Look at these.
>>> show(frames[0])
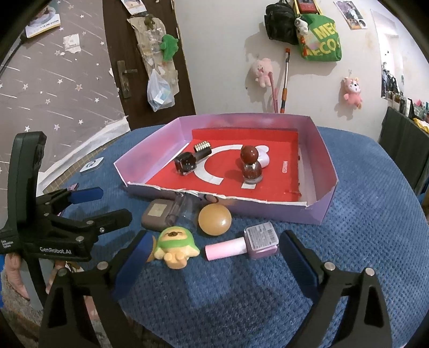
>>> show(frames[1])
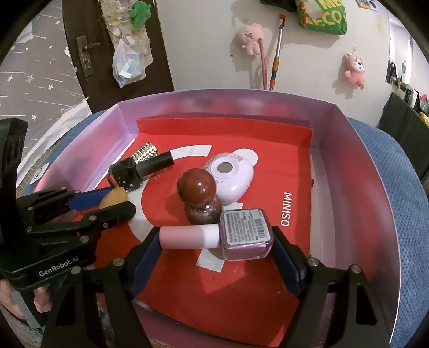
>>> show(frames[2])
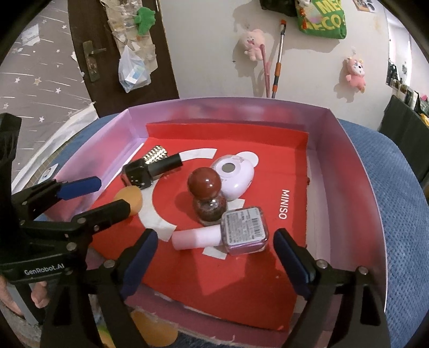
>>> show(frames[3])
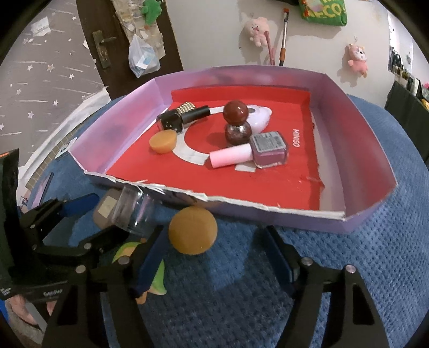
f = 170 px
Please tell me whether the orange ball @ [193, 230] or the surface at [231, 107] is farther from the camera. That would be the surface at [231, 107].
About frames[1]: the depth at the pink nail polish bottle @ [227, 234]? That's 10.3cm.
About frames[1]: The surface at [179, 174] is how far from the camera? Estimated at 18.2cm.
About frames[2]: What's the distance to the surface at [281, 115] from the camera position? About 18.1cm.
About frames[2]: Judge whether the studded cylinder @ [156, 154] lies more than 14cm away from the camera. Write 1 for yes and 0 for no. 1
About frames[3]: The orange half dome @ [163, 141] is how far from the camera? It's about 19.2cm away.
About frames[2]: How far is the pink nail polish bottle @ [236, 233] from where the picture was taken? Looks like 11.8cm.
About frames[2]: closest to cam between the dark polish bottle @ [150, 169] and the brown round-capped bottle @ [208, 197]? That would be the brown round-capped bottle.
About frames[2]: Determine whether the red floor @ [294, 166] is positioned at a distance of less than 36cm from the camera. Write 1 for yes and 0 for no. 1
